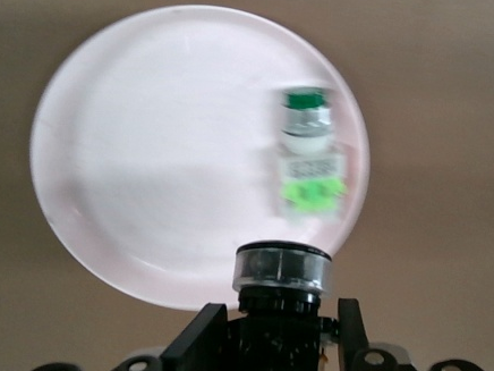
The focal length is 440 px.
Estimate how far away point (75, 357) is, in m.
0.297
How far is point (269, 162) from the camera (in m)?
0.270
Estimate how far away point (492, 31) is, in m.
0.267
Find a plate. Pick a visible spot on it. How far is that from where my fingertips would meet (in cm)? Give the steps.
Where the fingertips would meet: pixel (279, 324), depth ≈ 16.4 cm
Plate: pixel (159, 119), depth ≈ 25.0 cm
Ahead = object depth − fingertip depth = 25.0 − 16.4 = 8.6 cm
Right of the fingertips ≈ -7.4 cm
Down from the fingertips ≈ -8.4 cm
Distance = √(ahead² + right² + down²) = √(8.6² + (-7.4)² + (-8.4)²) = 14.1 cm
